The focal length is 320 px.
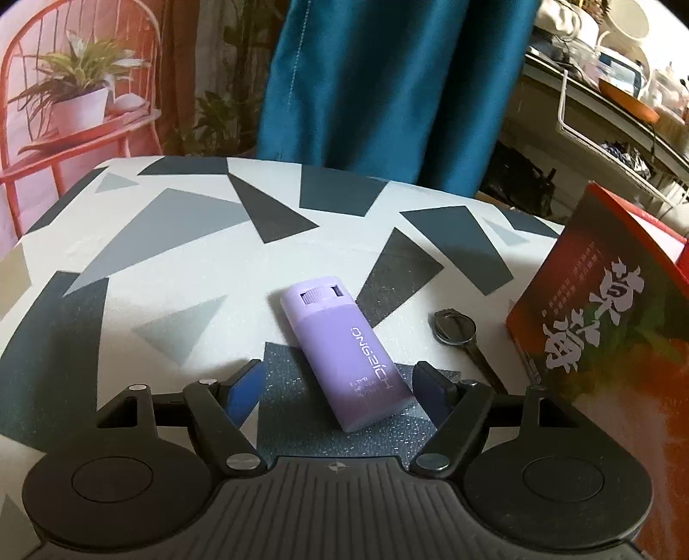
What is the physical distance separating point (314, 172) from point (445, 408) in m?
0.312

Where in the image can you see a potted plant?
[73, 108]

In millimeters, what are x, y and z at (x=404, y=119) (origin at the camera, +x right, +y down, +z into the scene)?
(75, -198, 333)

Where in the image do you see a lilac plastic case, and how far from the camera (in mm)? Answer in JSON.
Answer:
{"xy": [345, 351], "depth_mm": 156}

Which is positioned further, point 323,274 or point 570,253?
point 323,274

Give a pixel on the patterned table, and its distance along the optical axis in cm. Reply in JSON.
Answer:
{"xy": [172, 241], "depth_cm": 22.4}

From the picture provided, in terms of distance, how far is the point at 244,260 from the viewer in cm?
22.3

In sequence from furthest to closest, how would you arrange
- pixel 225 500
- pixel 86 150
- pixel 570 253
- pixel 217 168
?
pixel 86 150 > pixel 217 168 > pixel 570 253 > pixel 225 500

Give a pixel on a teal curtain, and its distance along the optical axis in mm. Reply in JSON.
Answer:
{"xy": [379, 86], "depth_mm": 305}

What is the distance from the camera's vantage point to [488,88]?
32.5cm

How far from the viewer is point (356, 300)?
21.5 centimetres

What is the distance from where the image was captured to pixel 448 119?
36.6 cm

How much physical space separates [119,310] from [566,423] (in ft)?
0.749

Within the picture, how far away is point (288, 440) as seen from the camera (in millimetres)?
140

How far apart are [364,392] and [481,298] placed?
0.477 ft

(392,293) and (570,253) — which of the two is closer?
(570,253)

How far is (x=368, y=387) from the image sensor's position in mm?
146

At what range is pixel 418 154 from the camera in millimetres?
376

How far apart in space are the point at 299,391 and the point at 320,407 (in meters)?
0.014

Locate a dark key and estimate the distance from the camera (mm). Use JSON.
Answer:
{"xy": [459, 334], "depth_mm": 206}

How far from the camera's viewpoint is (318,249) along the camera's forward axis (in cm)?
24.7

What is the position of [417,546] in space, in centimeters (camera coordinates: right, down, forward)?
(1.2, 4.0, 3.7)
